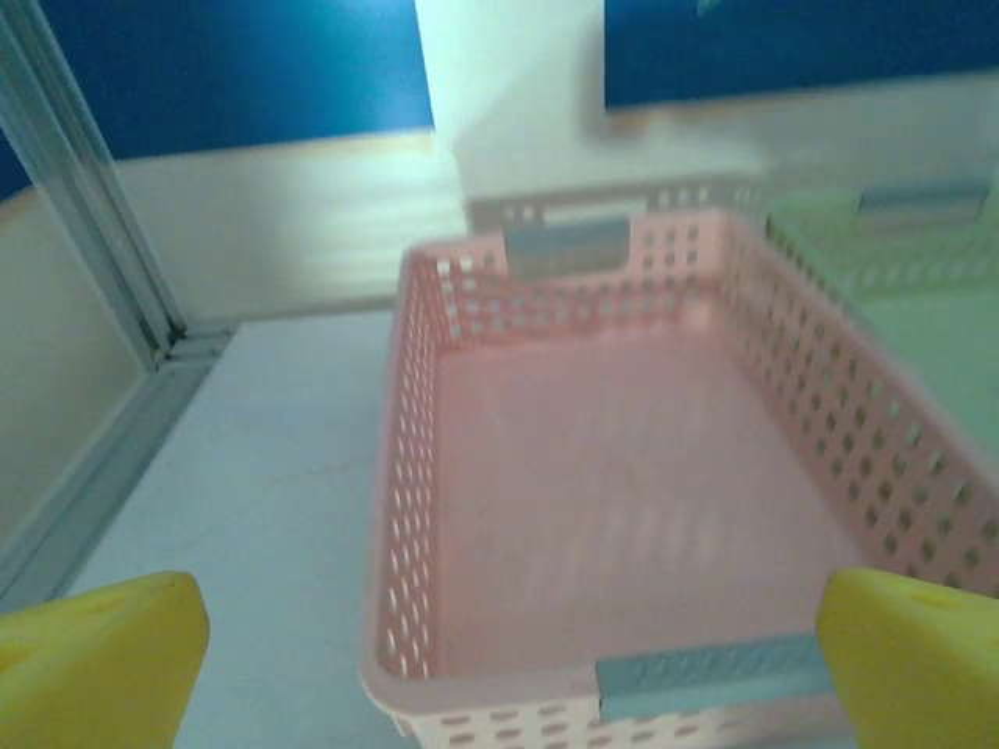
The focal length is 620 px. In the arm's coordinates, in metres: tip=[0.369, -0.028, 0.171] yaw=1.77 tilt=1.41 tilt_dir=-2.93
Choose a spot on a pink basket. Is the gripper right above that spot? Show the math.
Pink basket: pixel (625, 468)
Spot straight below the gripper: below the picture
Offset right in the picture ≈ 0.049 m
Offset up in the picture ≈ 0.182 m
Picture right, in the arm's axes = (cos(yaw), sin(yaw)) = (cos(1.77), sin(1.77)) = (-0.198, 0.980)
Picture up, in the arm's axes = (-sin(yaw), cos(yaw)) = (-0.980, -0.198)
Move = offset right * picture right + offset up * picture up = 0.049 * (-0.198, 0.980) + 0.182 * (-0.980, -0.198) = (-0.188, 0.012) m
Goal = tip + move = (0.369, -0.028) + (-0.188, 0.012) = (0.181, -0.016) m
Length of the move = sqrt((-0.188)^2 + 0.012^2) = 0.188 m
Lined up (within 0.02 m)? 0.188 >= 0.02, so no
